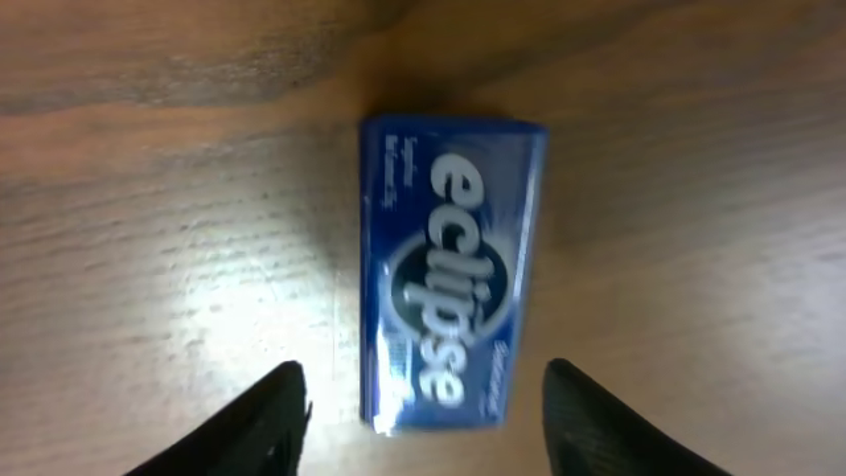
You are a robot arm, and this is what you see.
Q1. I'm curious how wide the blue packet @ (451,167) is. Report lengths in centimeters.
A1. 4 centimeters

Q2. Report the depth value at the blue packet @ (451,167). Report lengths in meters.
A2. 0.09 meters

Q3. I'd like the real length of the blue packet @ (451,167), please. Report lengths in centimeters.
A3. 8 centimeters

